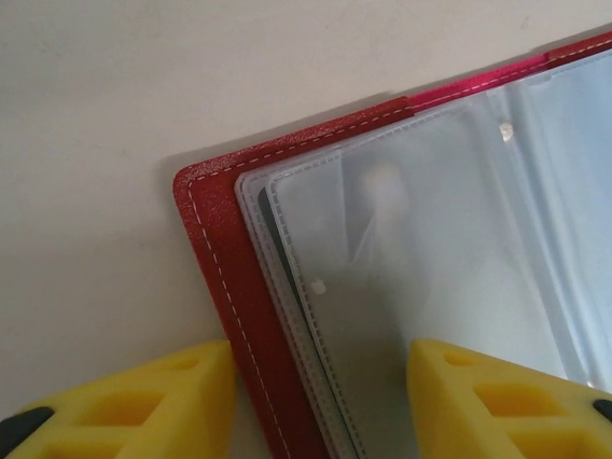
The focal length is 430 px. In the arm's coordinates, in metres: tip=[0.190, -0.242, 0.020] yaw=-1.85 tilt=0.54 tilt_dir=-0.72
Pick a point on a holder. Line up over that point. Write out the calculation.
Holder: pixel (227, 258)
Going straight down, the gripper lands at: (314, 352)
Gap right in the image ≈ -0.019 m
Gap up in the image ≈ 0.024 m
Image right, in the arm's axes = (cos(yaw), sin(yaw)) = (cos(-1.85), sin(-1.85)) = (-0.276, -0.961)
Image up, in the arm's axes = (-sin(yaw), cos(yaw)) = (0.961, -0.276)
Move = gap right × image right + gap up × image up = -0.019 × (-0.276, -0.961) + 0.024 × (0.961, -0.276) = (0.028, 0.012) m
Goal = tip + move = (0.190, -0.242) + (0.028, 0.012) = (0.218, -0.230) m
Distance to move = √(0.028² + 0.012²) = 0.030 m
Lined up to begin with (within 0.02 m)? 0.030 ≥ 0.02, so no
